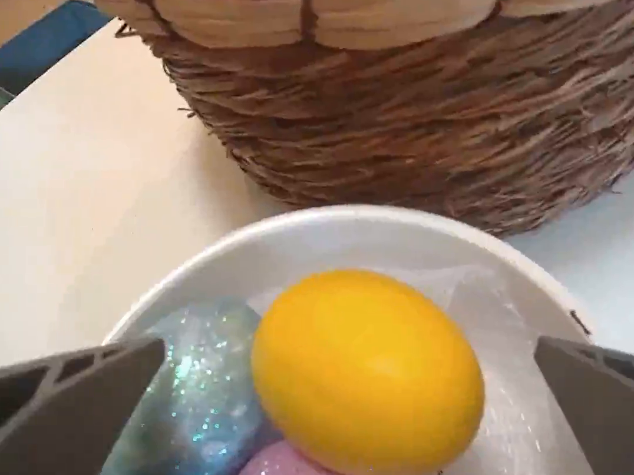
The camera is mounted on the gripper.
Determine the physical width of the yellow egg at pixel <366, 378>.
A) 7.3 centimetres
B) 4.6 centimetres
B
